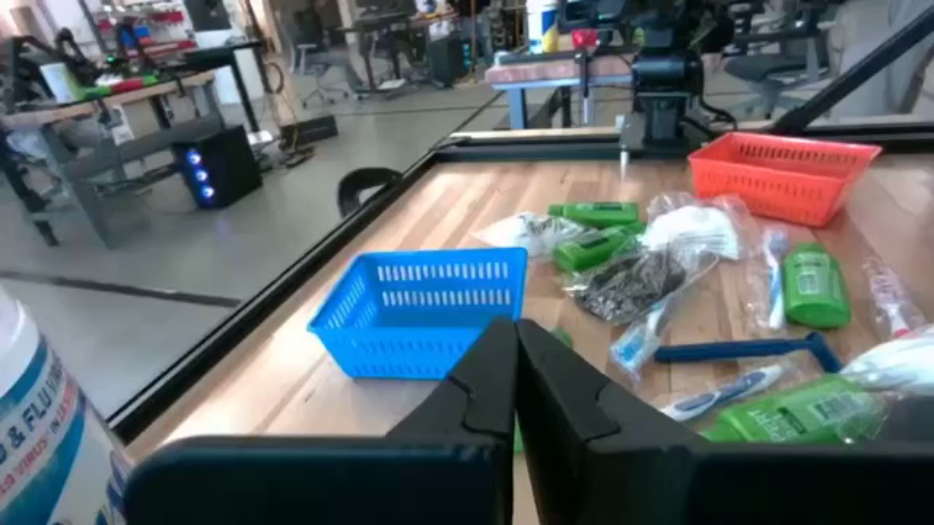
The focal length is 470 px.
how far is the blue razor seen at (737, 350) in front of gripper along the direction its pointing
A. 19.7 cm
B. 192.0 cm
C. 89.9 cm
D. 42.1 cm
A
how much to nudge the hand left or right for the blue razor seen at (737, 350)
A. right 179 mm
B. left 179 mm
A
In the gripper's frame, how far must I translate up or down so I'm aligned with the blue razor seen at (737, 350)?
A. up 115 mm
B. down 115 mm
B
